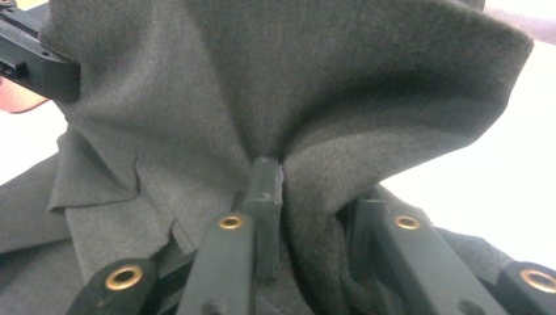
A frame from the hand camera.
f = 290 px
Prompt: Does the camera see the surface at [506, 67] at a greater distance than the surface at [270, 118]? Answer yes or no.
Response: No.

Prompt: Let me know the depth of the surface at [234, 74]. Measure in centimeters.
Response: 8.9 centimeters.

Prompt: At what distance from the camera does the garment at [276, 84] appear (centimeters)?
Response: 8.4 centimeters.

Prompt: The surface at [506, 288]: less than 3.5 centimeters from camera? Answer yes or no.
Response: No.

